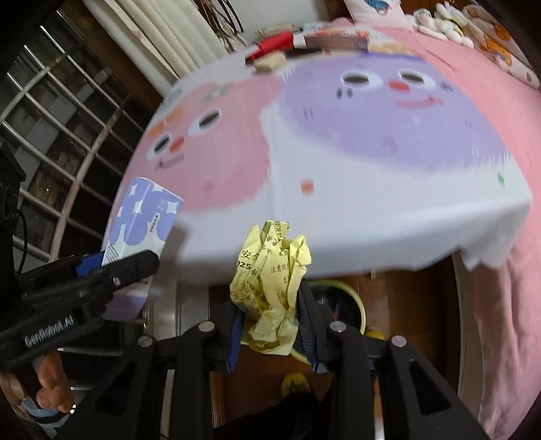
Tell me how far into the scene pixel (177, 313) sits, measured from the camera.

~0.606 m.

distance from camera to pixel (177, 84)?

~0.500 m.

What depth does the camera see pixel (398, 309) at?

~0.642 m.

